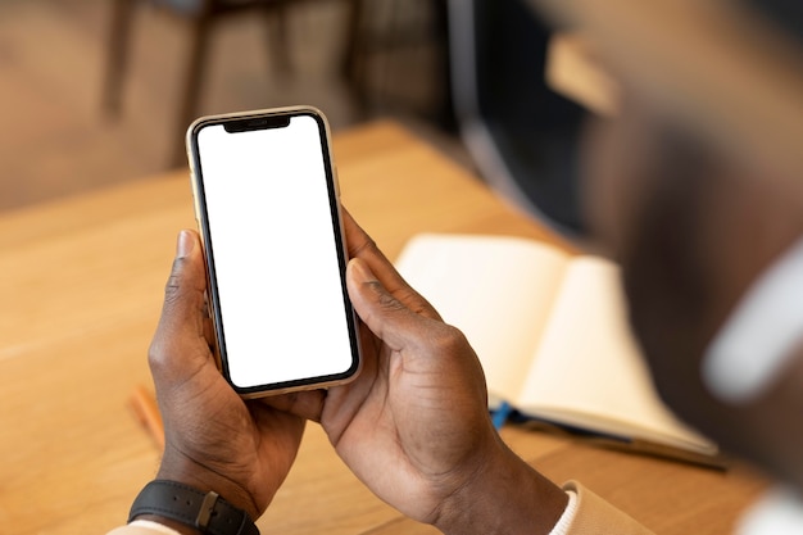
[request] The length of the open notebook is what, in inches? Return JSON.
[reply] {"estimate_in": 10.6}
